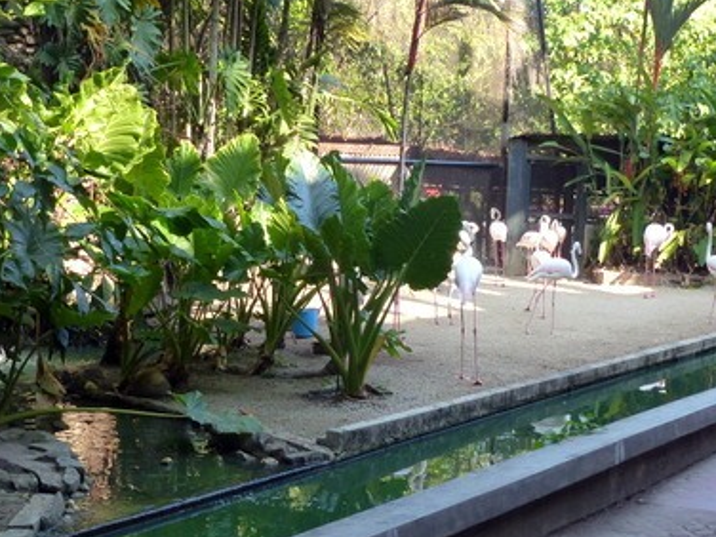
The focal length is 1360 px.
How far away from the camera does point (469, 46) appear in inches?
1142

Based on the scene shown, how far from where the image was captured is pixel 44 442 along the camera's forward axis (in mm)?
8051

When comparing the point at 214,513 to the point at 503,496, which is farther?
the point at 214,513

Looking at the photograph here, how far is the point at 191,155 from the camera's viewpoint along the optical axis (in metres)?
9.88

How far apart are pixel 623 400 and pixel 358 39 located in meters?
7.99

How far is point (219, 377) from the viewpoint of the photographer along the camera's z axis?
10.5 metres

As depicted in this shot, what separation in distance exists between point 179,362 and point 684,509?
419 cm

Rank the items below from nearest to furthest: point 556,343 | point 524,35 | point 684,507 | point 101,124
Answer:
point 684,507 < point 101,124 < point 556,343 < point 524,35

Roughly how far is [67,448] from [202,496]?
949 millimetres

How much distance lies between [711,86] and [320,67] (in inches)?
465

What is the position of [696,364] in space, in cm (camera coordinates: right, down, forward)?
(344, 98, 1376)

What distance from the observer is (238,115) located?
44.3ft

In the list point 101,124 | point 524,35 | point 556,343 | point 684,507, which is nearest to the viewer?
point 684,507

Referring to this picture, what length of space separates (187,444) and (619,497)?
9.48 ft

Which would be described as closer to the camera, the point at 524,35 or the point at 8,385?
the point at 8,385

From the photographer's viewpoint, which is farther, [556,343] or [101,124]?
[556,343]

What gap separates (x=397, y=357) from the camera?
11.1 meters

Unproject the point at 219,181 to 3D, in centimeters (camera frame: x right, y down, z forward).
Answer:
(-105, -66, 1040)

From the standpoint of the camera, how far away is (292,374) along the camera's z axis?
10.7 meters

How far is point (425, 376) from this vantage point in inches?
429

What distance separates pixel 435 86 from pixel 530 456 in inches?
927

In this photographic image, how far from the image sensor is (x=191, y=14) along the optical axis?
1437cm

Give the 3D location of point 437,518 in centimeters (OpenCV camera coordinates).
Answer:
(33, 104, 562)
